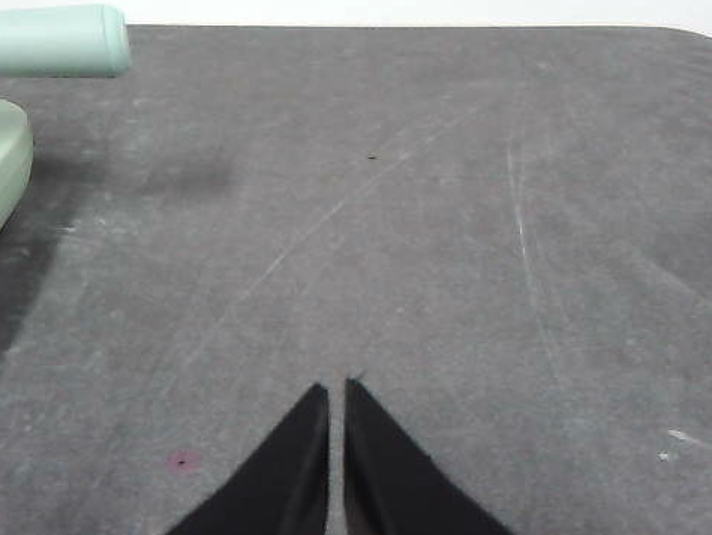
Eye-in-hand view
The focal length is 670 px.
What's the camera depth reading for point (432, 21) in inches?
Approximately 27.3 inches
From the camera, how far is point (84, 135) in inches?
Approximately 18.3 inches
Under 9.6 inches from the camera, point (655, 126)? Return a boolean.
False
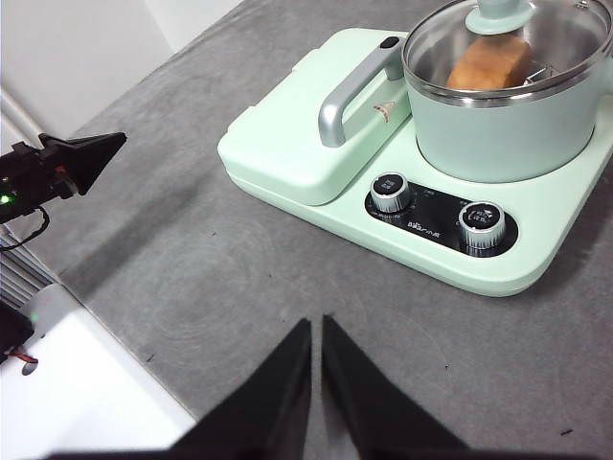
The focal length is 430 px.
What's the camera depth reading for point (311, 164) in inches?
Approximately 16.2 inches
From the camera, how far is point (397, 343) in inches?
Approximately 14.5 inches
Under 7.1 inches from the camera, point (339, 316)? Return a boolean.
False
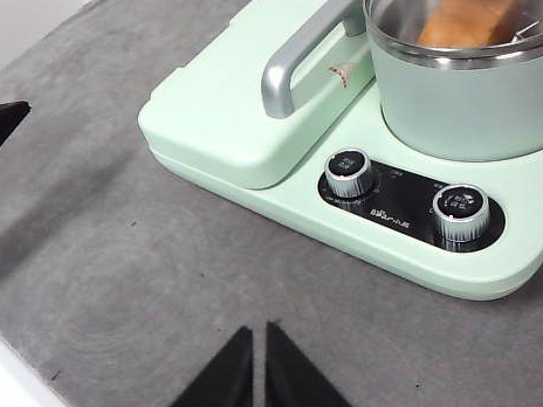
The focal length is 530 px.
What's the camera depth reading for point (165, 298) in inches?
Approximately 17.6 inches
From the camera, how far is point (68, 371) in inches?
Approximately 16.8 inches
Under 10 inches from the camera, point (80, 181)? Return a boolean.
False
